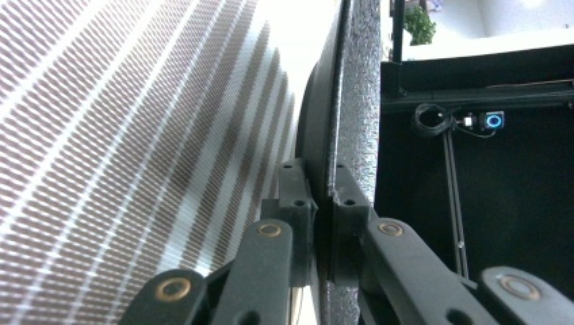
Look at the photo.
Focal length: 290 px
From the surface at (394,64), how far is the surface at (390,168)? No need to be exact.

My estimate is 20in.

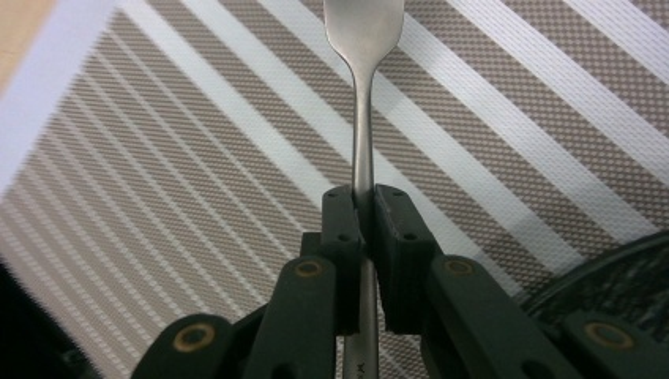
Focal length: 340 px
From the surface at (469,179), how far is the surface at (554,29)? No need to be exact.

My estimate is 2in.

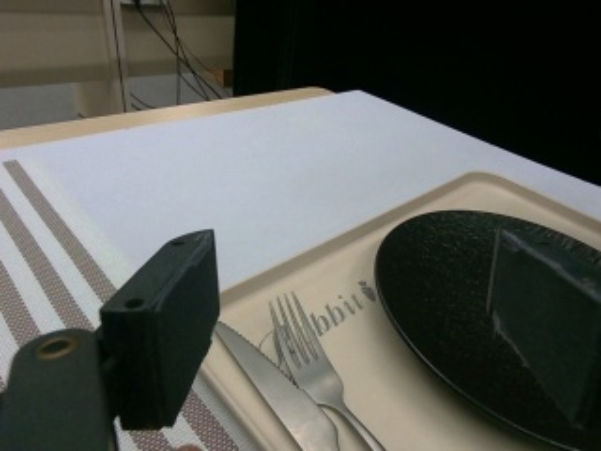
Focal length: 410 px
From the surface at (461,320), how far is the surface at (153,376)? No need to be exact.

My estimate is 9in.

